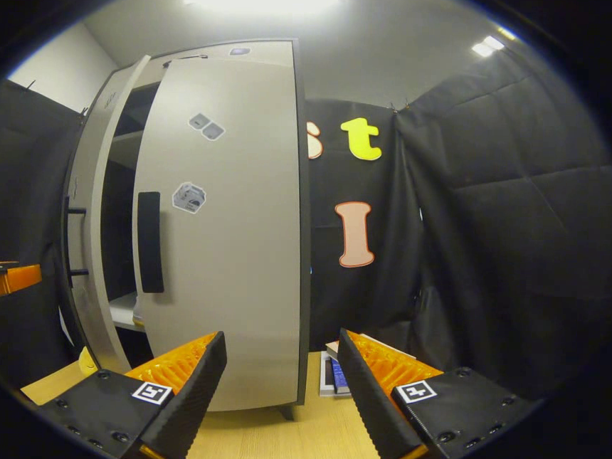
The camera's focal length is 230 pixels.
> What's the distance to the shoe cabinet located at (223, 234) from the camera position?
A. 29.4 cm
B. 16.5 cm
A. 29.4 cm
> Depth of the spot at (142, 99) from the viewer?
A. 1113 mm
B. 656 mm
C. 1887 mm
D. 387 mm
D. 387 mm
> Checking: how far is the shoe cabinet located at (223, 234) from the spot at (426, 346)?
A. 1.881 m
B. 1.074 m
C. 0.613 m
B. 1.074 m
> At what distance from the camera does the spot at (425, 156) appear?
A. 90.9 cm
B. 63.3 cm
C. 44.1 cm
A. 90.9 cm
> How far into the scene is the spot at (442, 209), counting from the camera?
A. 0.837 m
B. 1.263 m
A. 0.837 m
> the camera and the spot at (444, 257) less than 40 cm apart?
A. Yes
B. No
B. No
